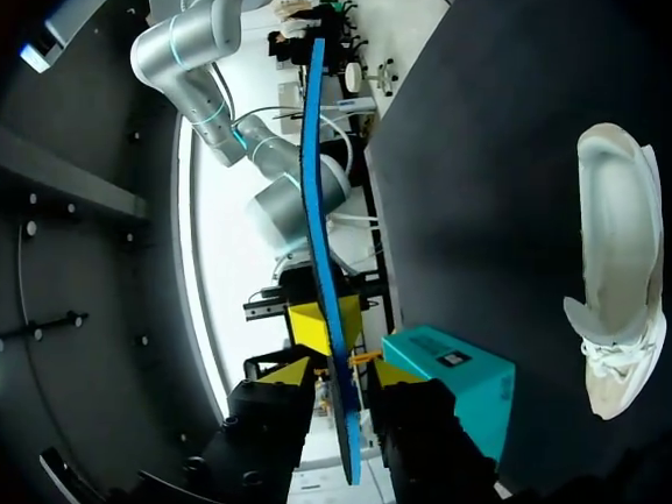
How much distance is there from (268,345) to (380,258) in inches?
72.70

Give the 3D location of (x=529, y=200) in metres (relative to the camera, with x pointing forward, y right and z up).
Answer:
(0.262, 0.270, 0.077)

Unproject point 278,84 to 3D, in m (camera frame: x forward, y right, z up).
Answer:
(3.230, -0.927, 2.715)

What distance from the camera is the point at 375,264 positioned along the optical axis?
314.5 cm

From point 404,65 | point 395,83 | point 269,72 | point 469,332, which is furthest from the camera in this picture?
point 269,72

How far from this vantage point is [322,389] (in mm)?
2973

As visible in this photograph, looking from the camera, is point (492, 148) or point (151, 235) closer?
point (492, 148)

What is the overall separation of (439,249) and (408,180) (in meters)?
0.22

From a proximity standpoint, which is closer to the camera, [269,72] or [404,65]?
[404,65]

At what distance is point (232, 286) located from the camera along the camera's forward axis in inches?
117.96

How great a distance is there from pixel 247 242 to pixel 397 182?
2.69 metres

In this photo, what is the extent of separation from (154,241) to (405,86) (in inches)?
130.80

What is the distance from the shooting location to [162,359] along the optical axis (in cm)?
238.3

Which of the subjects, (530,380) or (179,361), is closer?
(530,380)

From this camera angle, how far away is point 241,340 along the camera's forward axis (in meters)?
2.95

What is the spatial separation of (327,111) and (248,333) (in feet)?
10.30

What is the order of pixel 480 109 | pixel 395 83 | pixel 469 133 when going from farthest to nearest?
1. pixel 395 83
2. pixel 469 133
3. pixel 480 109

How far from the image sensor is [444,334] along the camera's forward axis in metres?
0.54

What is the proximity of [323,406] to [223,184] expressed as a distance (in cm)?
338.8

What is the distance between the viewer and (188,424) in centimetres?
229.5

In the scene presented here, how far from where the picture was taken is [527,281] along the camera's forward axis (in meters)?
0.28

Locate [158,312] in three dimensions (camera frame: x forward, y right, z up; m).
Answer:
(2.507, -2.291, -0.741)

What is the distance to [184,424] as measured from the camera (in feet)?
7.42
